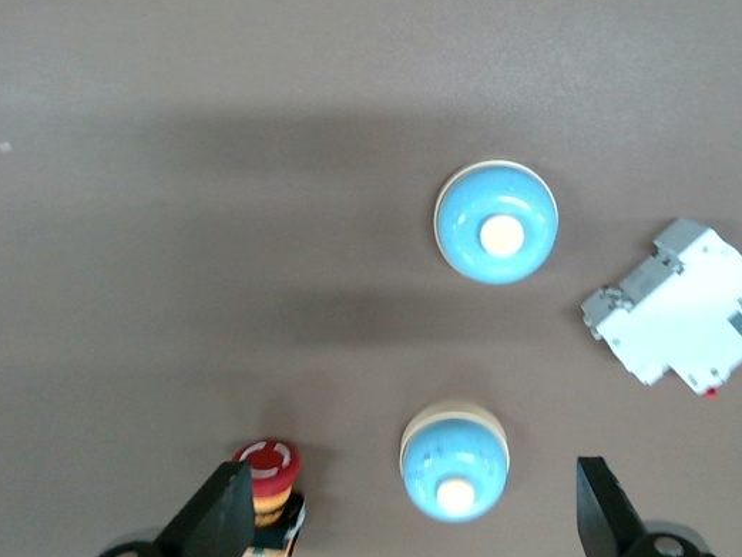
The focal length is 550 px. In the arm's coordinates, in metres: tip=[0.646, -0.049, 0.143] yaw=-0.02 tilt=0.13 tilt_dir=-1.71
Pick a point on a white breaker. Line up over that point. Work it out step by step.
White breaker: at (675, 324)
Where the gripper would land: (431, 309)
Offset right in the picture ≈ 0.121 m
Offset up in the picture ≈ 0.002 m
Picture right, in the arm's axes = (cos(yaw), sin(yaw)) = (cos(-0.02), sin(-0.02)) = (1.000, -0.020)
Picture up, in the arm's axes = (-sin(yaw), cos(yaw)) = (0.020, 1.000)
Move = offset right × picture right + offset up × picture up = 0.121 × (1.000, -0.020) + 0.002 × (0.020, 1.000) = (0.121, 0.000) m
New position = tip + move = (0.646, -0.049) + (0.121, 0.000) = (0.767, -0.049) m
Distance to move = √(0.121² + 0.000²) = 0.121 m
Lined up before moving (within 0.02 m)? 0.121 ≥ 0.02, so no
